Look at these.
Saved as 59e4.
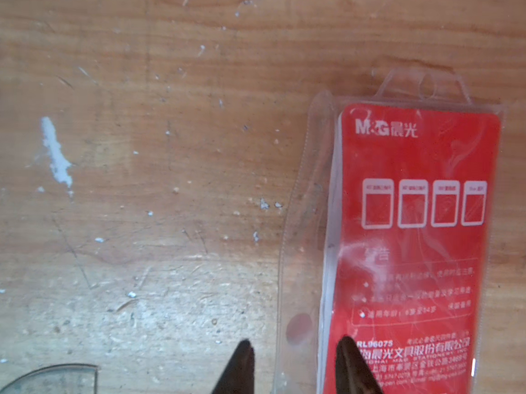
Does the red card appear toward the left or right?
right

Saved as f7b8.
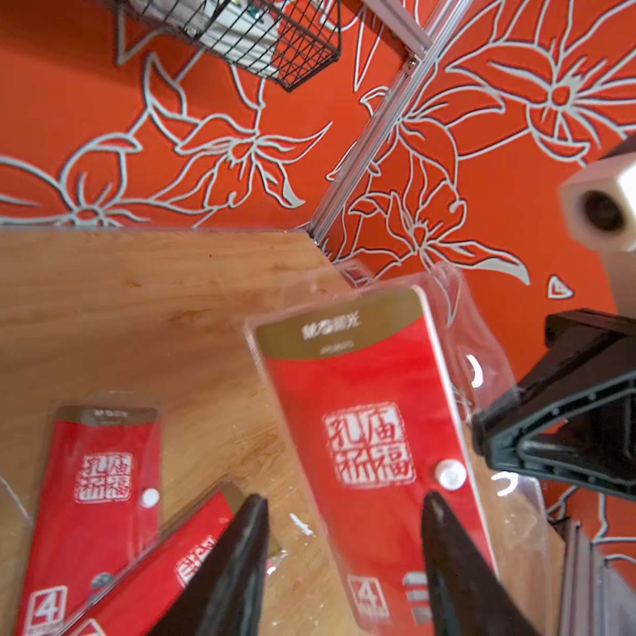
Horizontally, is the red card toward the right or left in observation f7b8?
left

